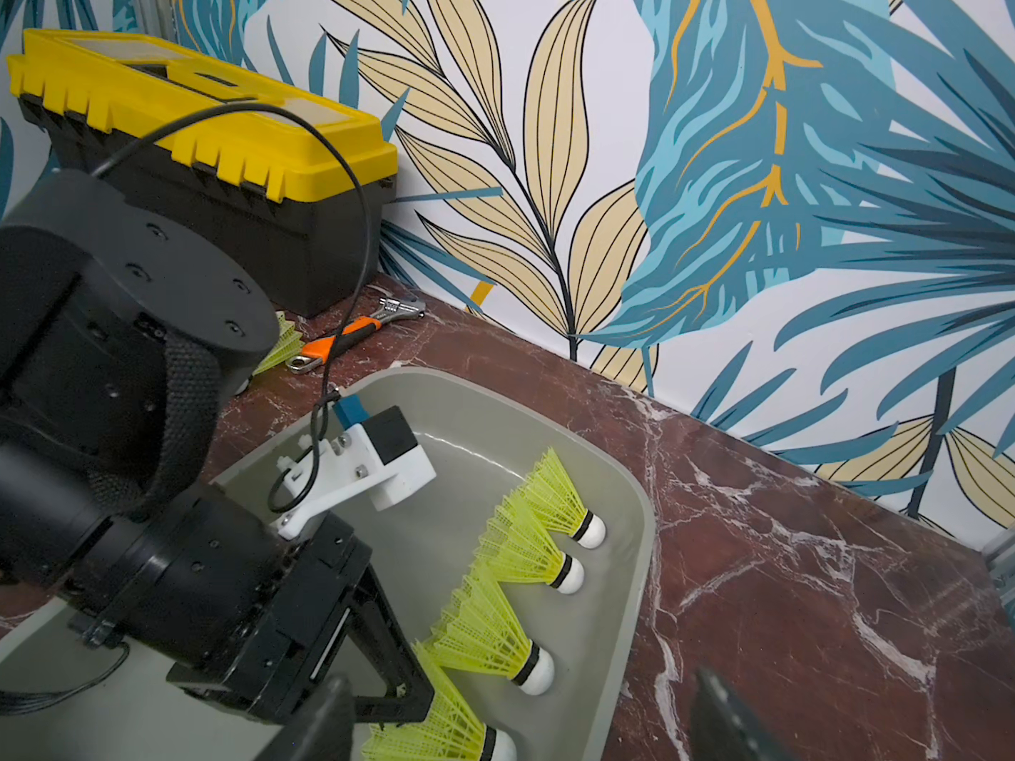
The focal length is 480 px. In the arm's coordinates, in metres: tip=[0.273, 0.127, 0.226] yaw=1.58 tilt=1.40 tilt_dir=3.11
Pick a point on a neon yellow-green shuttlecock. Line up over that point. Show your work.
Neon yellow-green shuttlecock: at (519, 554)
Going straight down, the gripper lands: below the picture
Error right in the picture ≈ 0.037 m
Error up in the picture ≈ 0.168 m
Picture right, in the arm's axes = (cos(yaw), sin(yaw)) = (cos(1.58), sin(1.58)) = (-0.009, 1.000)
Picture up, in the arm's axes = (-sin(yaw), cos(yaw)) = (-1.000, -0.009)
Move = error right * picture right + error up * picture up = 0.037 * (-0.009, 1.000) + 0.168 * (-1.000, -0.009) = (-0.168, 0.035) m
New position = tip + move = (0.273, 0.127) + (-0.168, 0.035) = (0.105, 0.162) m
Length of the move = sqrt((-0.168)^2 + 0.035^2) = 0.172 m
Lined up before moving (within 0.02 m)? 0.172 >= 0.02, so no
